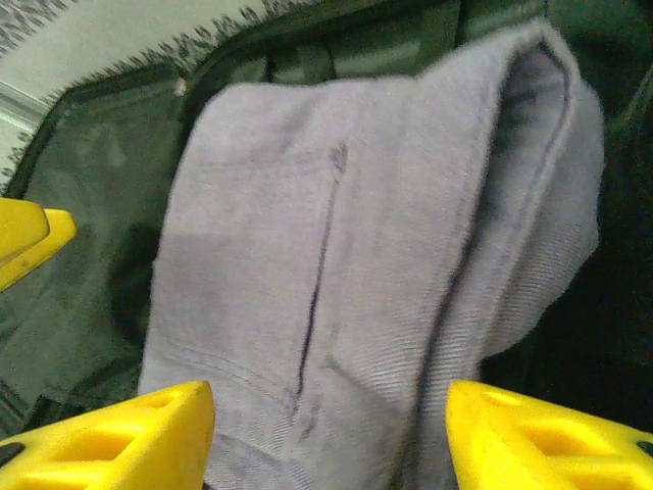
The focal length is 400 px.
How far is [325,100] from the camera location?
0.216 m

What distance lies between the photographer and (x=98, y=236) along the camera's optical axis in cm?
37.5

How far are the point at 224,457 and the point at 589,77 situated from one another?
26.1 centimetres

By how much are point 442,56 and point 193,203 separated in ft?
0.562

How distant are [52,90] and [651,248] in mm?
669

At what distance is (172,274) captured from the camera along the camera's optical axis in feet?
0.827

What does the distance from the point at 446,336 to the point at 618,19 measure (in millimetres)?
165

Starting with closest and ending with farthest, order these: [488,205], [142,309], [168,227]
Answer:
[488,205] → [168,227] → [142,309]

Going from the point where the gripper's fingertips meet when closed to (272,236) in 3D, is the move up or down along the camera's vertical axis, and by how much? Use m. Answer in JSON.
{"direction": "up", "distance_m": 0.043}

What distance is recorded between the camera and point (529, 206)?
4.76 inches

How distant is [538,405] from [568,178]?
0.080 m

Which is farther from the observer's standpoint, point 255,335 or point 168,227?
point 168,227

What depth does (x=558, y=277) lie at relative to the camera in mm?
126

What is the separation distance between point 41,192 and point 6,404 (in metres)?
0.240

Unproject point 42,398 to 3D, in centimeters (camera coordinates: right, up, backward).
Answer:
(-19.9, -10.5, -27.8)

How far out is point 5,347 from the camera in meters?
0.387

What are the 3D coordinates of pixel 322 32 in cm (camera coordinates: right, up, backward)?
(-0.2, 14.0, -25.7)

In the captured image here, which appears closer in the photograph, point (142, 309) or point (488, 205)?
point (488, 205)

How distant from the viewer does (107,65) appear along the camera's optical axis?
1.451 ft

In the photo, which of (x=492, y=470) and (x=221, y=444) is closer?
(x=492, y=470)

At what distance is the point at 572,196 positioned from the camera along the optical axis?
0.126 metres

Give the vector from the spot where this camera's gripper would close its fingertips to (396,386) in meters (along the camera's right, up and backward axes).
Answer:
(0.021, -0.007, -0.032)

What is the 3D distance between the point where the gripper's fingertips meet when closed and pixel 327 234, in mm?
111

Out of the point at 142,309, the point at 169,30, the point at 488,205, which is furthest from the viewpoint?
the point at 169,30

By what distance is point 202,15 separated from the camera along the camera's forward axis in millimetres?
325

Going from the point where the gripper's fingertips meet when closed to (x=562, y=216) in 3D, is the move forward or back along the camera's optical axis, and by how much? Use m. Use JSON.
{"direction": "forward", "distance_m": 0.032}

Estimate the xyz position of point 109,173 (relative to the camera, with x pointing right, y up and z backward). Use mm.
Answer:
(-221, 78, -406)
